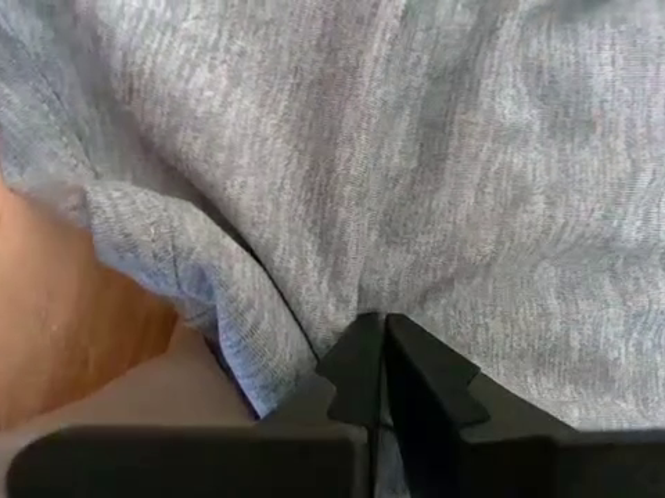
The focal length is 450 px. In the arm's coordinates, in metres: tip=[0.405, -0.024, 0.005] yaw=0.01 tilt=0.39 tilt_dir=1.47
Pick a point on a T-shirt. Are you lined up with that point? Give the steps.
T-shirt: at (309, 325)
Spot straight below the gripper: (380, 329)
Gap right in the picture ≈ -0.018 m
Gap up in the picture ≈ 0.002 m
Picture right, in the arm's axes = (cos(yaw), sin(yaw)) = (cos(0.01), sin(0.01)) = (1.000, 0.010)
Picture up, in the arm's axes = (-sin(yaw), cos(yaw)) = (-0.010, 1.000)
Move = gap right * picture right + gap up * picture up = -0.018 * (1.000, 0.010) + 0.002 * (-0.010, 1.000) = (-0.018, 0.002) m
New position = tip + move = (0.405, -0.024) + (-0.018, 0.002) = (0.387, -0.022) m
Length of the move = sqrt((-0.018)^2 + 0.002^2) = 0.018 m
Lined up (within 0.02 m)? 0.018 < 0.02, so yes
